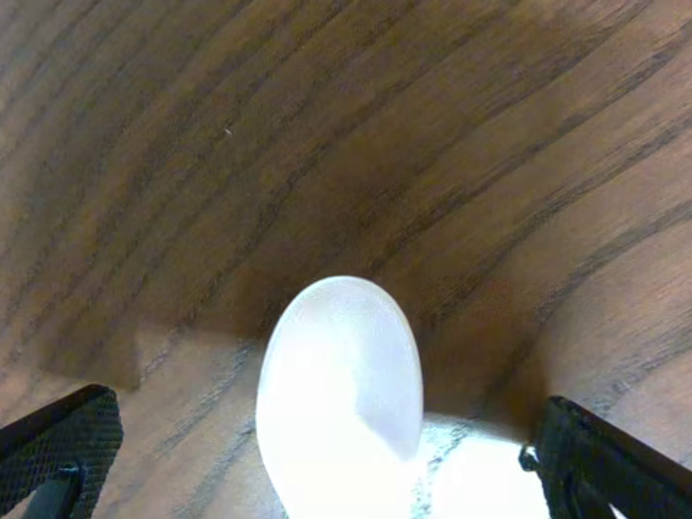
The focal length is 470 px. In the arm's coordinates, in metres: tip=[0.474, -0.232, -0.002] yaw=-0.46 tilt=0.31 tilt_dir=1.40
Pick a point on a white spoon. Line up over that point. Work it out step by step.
White spoon: at (342, 382)
Where the gripper would land: (322, 426)
Offset right in the image ≈ 0.004 m
Offset up in the image ≈ 0.010 m
Image right, in the arm's axes = (cos(yaw), sin(yaw)) = (cos(-0.46), sin(-0.46)) = (0.896, -0.444)
Image up, in the arm's axes = (-sin(yaw), cos(yaw)) = (0.444, 0.896)
Move = offset right × image right + offset up × image up = 0.004 × (0.896, -0.444) + 0.010 × (0.444, 0.896) = (0.008, 0.007) m
Target = tip + move = (0.474, -0.232) + (0.008, 0.007) = (0.482, -0.225) m
Length of the move = √(0.008² + 0.007²) = 0.011 m
Already lined up (within 0.02 m)? 0.011 < 0.02, so yes
